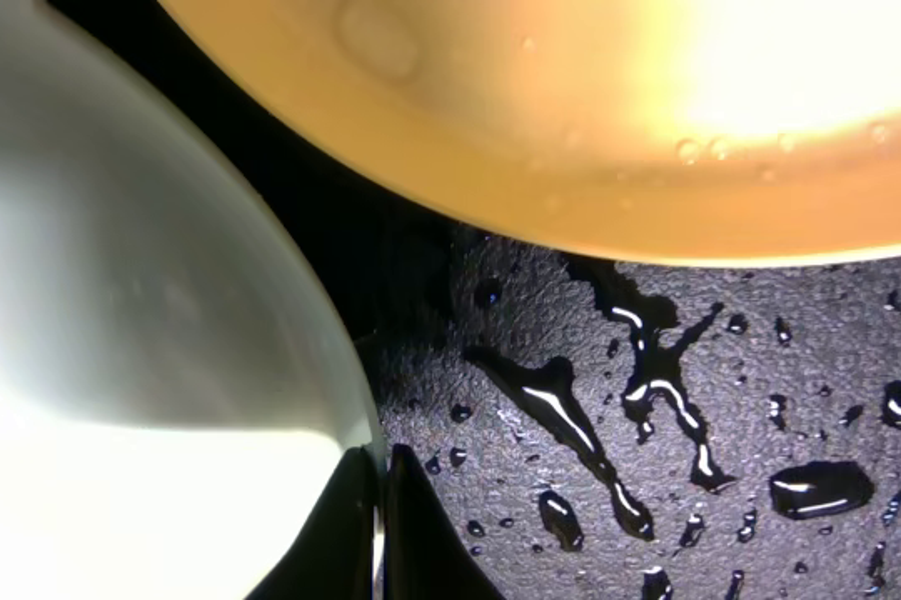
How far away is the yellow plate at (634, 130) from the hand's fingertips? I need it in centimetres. Approximately 7.4 cm.
